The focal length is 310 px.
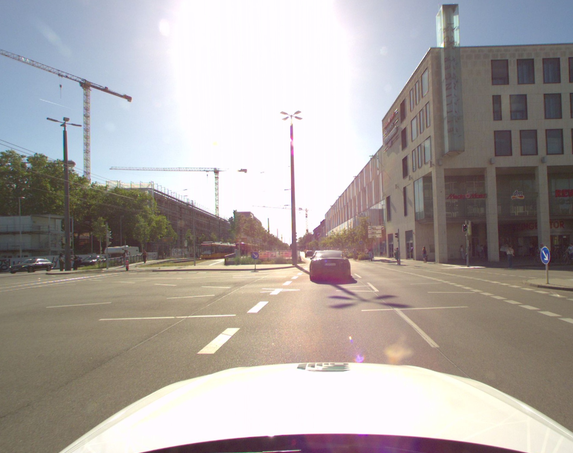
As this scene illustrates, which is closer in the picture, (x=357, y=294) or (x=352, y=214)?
(x=357, y=294)

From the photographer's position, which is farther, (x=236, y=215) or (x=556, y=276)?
(x=236, y=215)

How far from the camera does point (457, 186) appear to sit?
32.3 m

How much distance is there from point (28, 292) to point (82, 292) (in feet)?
8.68

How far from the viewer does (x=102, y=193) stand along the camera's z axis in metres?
77.8

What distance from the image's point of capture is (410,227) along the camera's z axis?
1431 inches

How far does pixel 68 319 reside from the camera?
301 inches

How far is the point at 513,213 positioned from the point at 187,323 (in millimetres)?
36477

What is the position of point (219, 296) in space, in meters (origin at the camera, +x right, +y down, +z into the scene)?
(-2.11, 2.25, 10.34)

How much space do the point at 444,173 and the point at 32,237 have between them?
61.7 metres

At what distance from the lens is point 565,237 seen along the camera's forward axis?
108ft

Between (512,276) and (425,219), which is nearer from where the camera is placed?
(512,276)

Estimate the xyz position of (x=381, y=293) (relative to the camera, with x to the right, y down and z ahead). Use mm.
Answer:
(3122, 2138, 9773)

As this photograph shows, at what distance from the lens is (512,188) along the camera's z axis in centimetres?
3169

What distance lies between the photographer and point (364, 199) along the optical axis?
204 feet

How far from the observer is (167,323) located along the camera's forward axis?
22.5 ft

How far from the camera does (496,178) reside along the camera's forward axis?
105 ft

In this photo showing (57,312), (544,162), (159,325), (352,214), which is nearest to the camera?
(159,325)

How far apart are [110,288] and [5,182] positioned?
66871 millimetres

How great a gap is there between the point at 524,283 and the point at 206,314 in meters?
11.2

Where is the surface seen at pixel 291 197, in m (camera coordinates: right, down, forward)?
(0.68, -2.80, 31.23)

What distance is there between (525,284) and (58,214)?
79.8 m

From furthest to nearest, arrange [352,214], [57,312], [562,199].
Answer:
[352,214] > [562,199] > [57,312]
